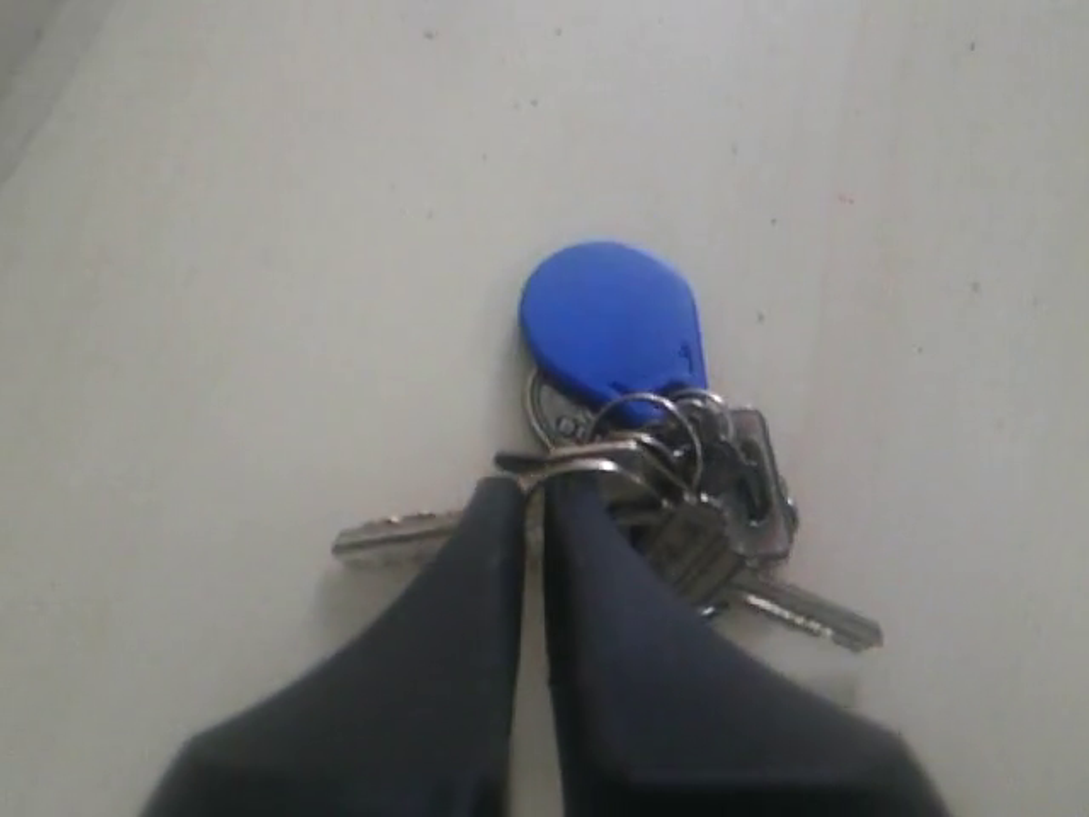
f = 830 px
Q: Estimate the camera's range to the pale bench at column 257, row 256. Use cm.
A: approximately 15.7 centimetres
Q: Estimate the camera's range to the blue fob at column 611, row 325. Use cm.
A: approximately 14.3 centimetres
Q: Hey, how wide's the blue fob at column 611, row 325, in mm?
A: approximately 31 millimetres
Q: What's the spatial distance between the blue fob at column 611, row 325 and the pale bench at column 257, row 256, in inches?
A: approximately 2.7 inches
